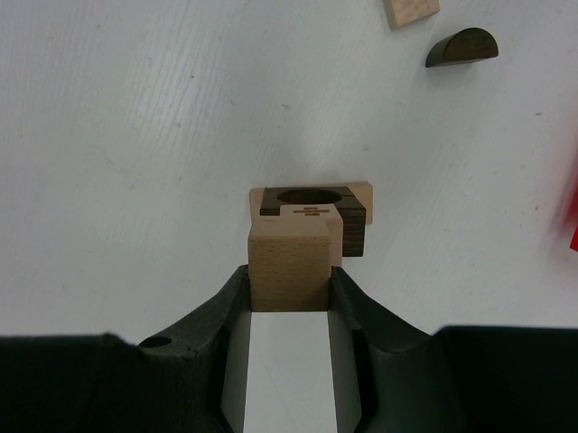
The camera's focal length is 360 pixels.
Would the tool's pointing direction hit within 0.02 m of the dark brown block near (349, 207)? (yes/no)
No

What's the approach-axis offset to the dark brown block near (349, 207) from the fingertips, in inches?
2.0 in

